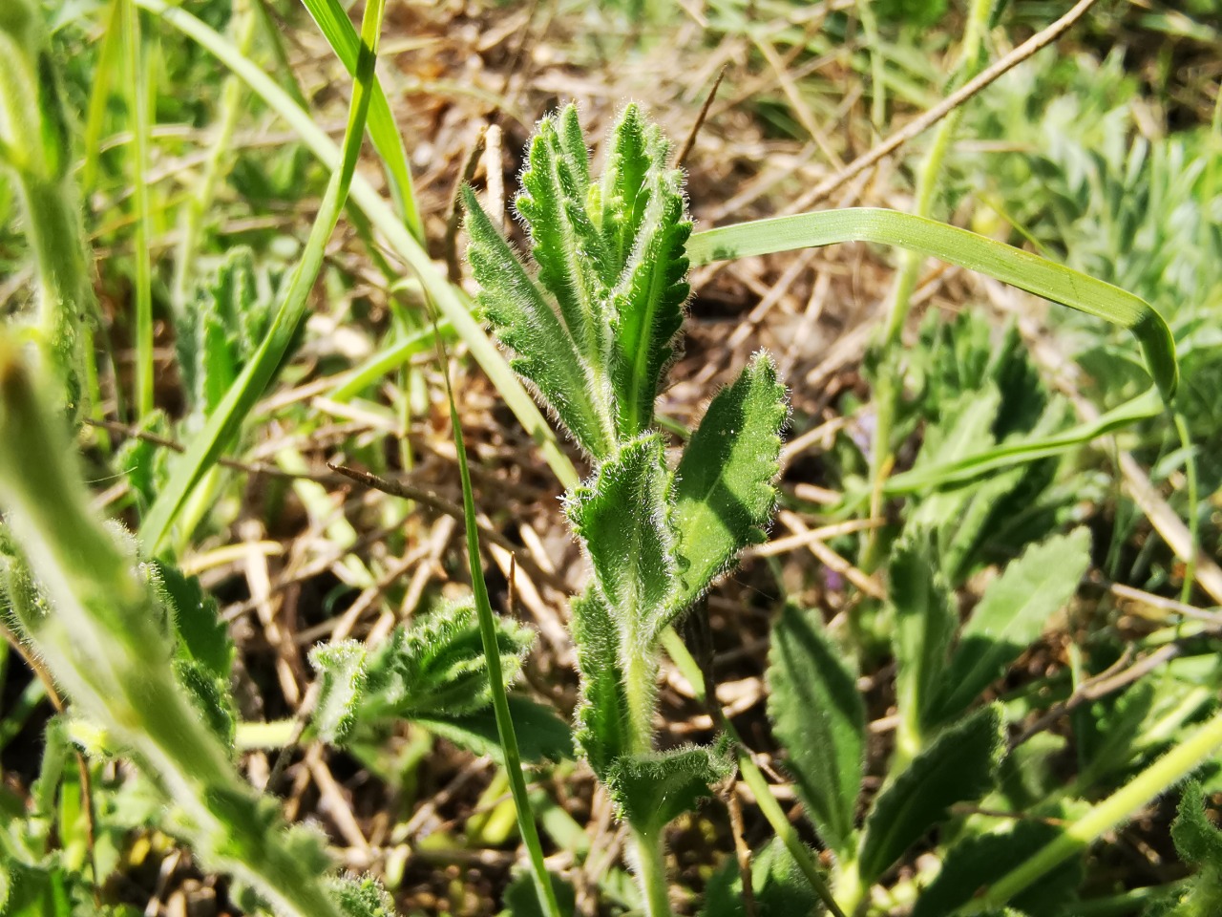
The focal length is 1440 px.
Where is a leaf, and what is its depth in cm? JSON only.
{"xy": [648, 285], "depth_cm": 12.1}
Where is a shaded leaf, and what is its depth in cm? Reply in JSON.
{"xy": [728, 479], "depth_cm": 12.7}
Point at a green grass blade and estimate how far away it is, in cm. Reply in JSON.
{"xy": [962, 256], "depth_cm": 14.2}
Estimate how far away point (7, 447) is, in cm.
8.6
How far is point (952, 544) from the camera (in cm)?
18.5
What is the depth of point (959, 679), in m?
0.17
